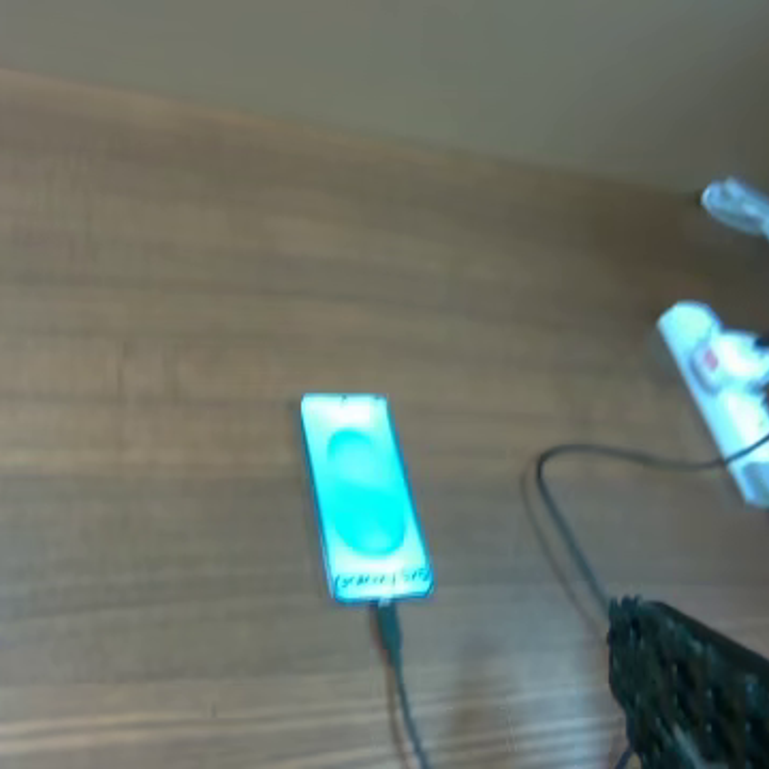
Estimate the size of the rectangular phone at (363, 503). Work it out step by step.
Physical span ≈ 14.3 cm
Edges: (340, 396), (385, 598)
Span in the image = sqrt((385 - 340)^2 + (598 - 396)^2) = 207 px
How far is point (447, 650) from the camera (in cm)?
42.9
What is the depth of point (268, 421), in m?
0.478
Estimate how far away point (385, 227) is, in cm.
63.6
